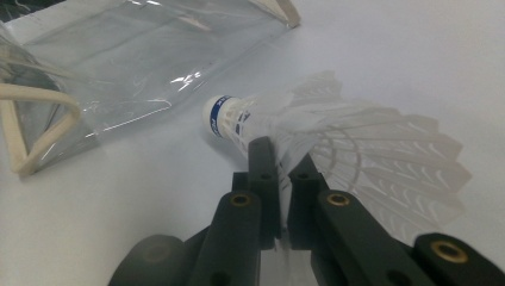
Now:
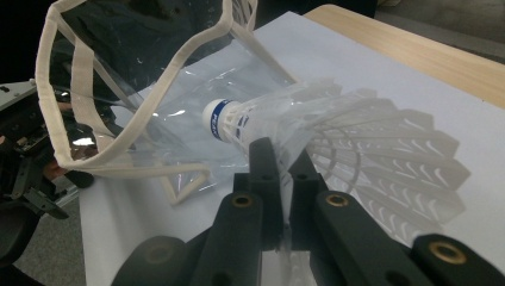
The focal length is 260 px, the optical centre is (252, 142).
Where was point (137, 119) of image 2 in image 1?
moved
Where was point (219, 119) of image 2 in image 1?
moved
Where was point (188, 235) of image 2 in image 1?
[39, 225]
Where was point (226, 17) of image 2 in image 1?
out of view
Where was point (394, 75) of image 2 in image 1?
out of view
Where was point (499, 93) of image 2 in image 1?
out of view
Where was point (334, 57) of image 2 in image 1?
out of view
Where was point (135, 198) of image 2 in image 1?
out of view
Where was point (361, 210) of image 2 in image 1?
on the gripper
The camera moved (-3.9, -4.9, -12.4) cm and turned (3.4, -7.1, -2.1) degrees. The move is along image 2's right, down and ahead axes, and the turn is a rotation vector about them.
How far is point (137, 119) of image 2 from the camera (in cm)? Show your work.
In image 1: it moved, so can't triangulate
Depth ≈ 18.0 cm
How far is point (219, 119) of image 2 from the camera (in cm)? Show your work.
In image 1: it moved, so can't triangulate
Depth ≈ 18.2 cm
